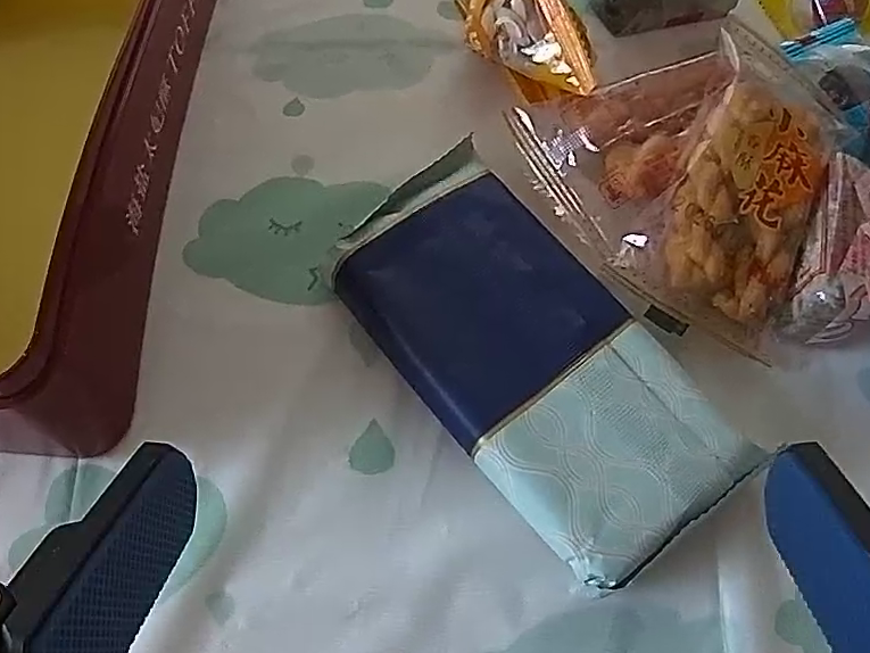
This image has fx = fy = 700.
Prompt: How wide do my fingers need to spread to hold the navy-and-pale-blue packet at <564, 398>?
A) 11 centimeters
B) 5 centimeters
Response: B)

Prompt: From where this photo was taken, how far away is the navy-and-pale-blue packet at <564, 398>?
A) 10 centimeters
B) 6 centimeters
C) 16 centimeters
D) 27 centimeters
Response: C)

